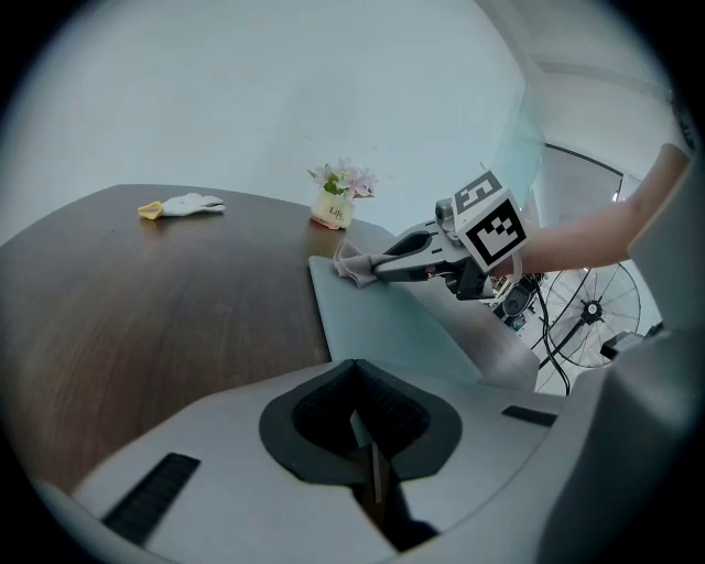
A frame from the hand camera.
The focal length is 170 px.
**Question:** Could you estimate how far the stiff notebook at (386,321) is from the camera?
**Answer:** roughly 18.1 cm

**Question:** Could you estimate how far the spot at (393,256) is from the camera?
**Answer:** roughly 23.3 cm

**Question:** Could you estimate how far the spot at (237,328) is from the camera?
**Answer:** roughly 12.1 cm

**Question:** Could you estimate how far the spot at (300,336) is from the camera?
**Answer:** roughly 14.2 cm

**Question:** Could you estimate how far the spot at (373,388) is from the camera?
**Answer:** roughly 8.4 cm

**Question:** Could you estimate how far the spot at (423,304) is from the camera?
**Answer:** roughly 27.3 cm

